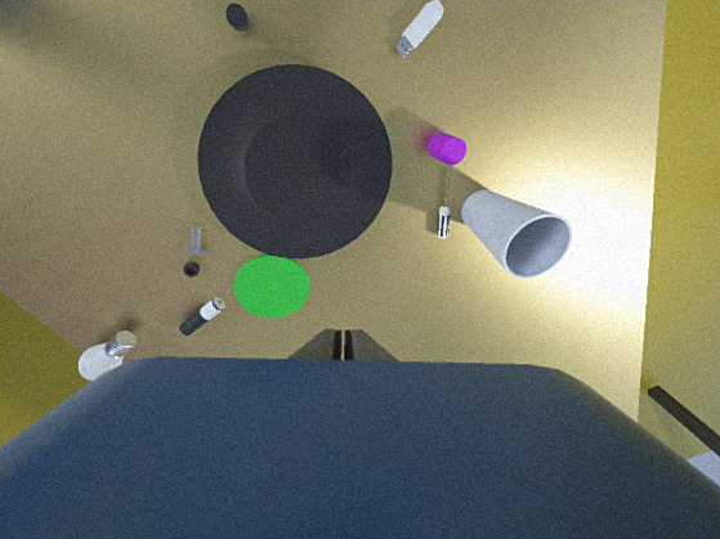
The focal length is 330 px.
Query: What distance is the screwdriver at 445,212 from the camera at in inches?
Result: 16.2
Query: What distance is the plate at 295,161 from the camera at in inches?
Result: 13.7
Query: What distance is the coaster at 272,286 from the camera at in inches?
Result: 16.7
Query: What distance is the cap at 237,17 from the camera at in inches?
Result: 10.1
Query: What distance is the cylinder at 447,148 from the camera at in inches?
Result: 13.6
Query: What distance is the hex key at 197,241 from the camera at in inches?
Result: 14.4
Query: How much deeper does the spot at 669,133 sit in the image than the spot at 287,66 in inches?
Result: 49.3
